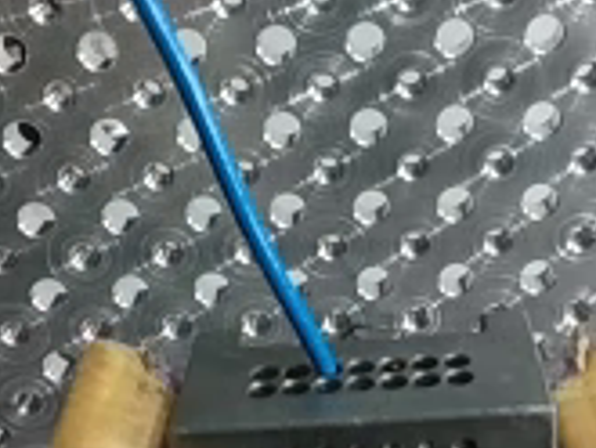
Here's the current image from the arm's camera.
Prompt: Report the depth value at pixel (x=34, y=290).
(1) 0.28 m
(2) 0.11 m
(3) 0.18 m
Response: 1

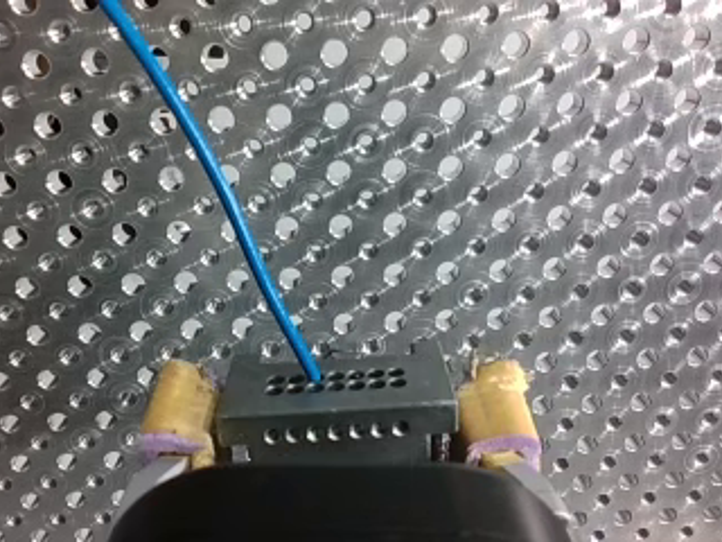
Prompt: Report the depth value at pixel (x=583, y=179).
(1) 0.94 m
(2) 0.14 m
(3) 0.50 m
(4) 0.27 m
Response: 4

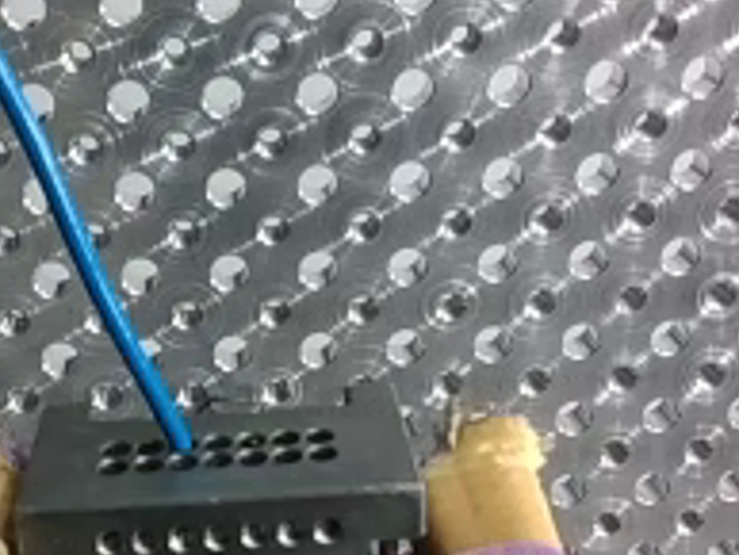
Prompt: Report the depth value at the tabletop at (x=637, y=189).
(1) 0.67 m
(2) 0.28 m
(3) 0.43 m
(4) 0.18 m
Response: 2

